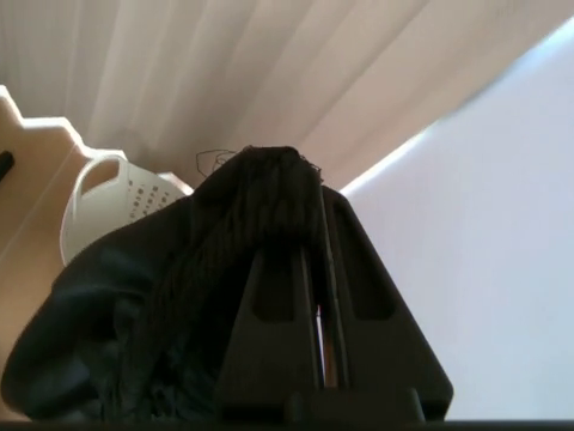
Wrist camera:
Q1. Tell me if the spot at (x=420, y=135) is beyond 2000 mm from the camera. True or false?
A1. False

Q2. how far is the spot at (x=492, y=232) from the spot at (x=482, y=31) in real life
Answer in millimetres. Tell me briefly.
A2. Roughly 414 mm.

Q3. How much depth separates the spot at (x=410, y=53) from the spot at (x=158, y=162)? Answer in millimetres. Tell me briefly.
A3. Approximately 516 mm.

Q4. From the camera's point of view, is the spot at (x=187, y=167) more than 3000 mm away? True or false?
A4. False

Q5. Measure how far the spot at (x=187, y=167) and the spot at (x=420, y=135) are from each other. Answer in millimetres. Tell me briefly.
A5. Close to 770 mm.

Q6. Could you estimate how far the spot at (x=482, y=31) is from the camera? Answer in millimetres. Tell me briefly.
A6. Maybe 786 mm.

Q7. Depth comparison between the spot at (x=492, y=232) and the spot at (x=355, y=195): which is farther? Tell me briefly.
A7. The spot at (x=355, y=195) is the more distant one.

